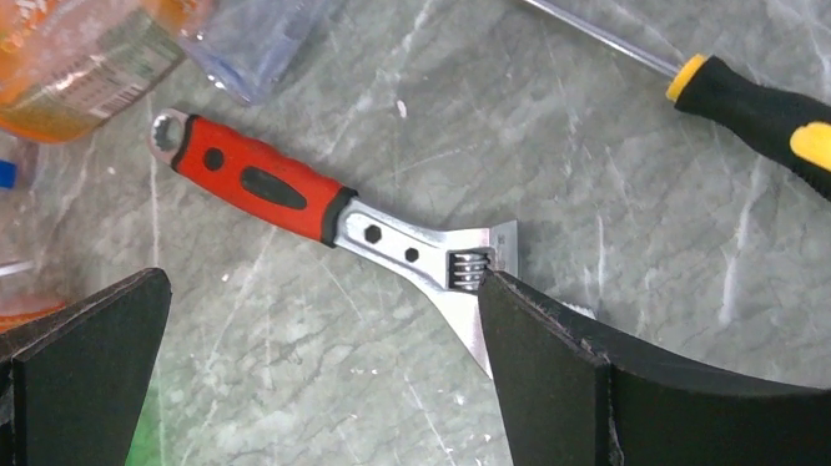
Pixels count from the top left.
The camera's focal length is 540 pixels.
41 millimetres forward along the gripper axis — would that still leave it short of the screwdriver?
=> yes
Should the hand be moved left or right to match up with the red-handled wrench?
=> Going by the photo, left.
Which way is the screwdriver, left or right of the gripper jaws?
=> Right, as far as I can tell.
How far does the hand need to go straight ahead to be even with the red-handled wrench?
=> 104 millimetres or so.
